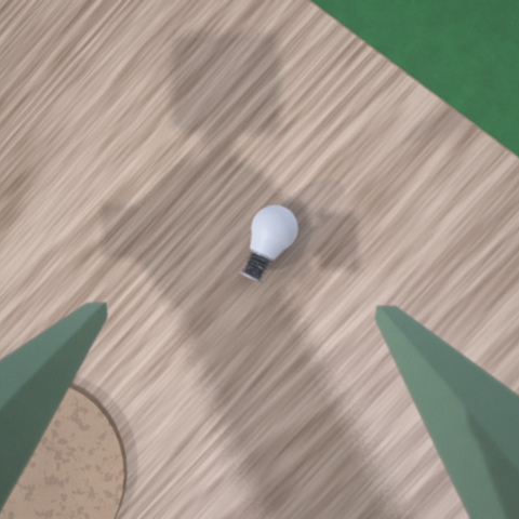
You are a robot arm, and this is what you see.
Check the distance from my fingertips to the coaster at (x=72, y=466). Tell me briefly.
Around 0.137 m, I'd say.

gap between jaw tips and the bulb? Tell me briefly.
0.061 m.

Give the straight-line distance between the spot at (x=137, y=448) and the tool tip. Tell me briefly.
0.117 m away.

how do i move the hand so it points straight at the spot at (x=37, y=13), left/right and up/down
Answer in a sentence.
It needs 0.117 m left and 0.105 m up.

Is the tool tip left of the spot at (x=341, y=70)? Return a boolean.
True

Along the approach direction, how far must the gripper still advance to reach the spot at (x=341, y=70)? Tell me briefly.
The spot at (x=341, y=70): 0.112 m.

